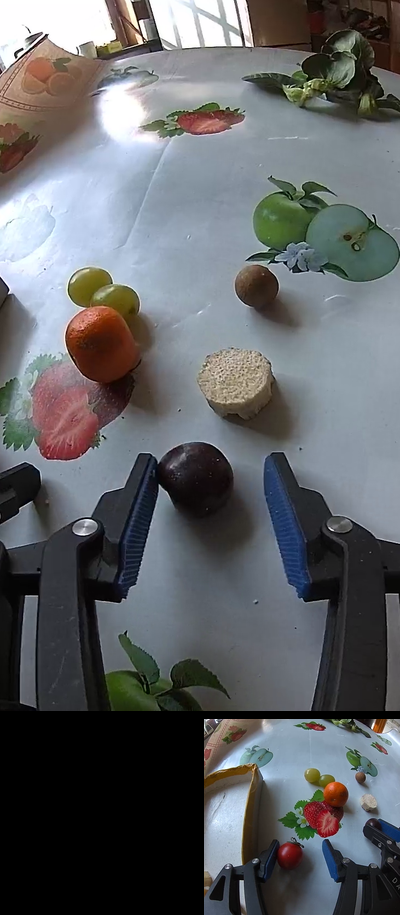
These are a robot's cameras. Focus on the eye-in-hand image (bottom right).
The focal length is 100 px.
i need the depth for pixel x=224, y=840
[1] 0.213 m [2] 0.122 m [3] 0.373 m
2
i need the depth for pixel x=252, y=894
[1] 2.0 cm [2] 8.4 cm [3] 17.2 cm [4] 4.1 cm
4
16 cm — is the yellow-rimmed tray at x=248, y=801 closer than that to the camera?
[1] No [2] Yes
2
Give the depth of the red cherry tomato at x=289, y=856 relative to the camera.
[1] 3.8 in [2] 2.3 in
1
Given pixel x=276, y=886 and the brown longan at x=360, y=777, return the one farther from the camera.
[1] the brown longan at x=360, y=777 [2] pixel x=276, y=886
1
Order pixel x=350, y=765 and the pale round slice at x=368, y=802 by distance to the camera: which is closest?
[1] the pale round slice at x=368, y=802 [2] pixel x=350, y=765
1
